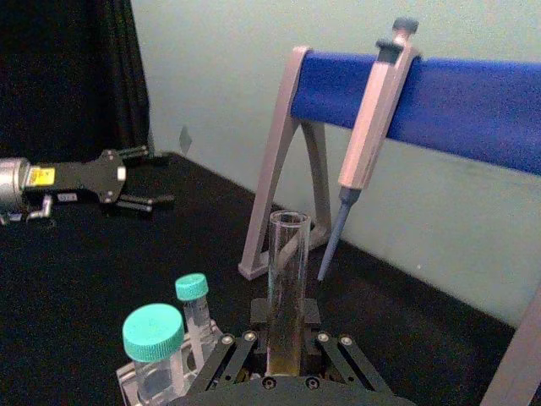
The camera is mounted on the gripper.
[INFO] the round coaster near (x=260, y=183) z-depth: Not in this picture.
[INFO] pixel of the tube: (x=287, y=271)
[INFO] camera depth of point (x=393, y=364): 31.7 centimetres.
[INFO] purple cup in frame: False.
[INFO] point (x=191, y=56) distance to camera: 71.4 centimetres.
